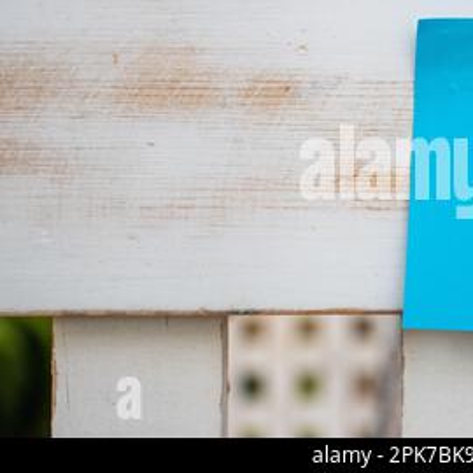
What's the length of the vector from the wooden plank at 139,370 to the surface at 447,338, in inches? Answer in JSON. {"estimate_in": 3.2}
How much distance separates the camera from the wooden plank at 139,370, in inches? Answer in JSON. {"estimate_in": 13.8}
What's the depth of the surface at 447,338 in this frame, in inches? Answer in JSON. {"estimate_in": 13.6}
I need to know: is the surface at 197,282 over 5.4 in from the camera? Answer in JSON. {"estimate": true}
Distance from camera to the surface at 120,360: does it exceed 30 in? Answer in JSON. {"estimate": false}
